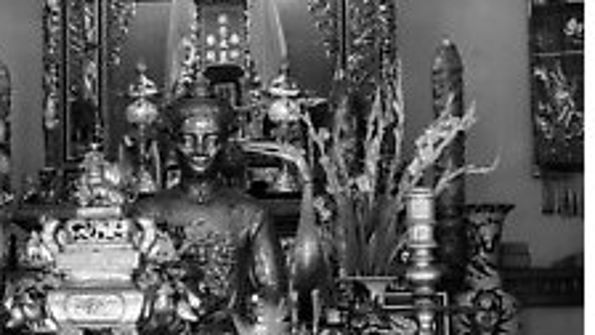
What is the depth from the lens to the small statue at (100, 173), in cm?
313.3
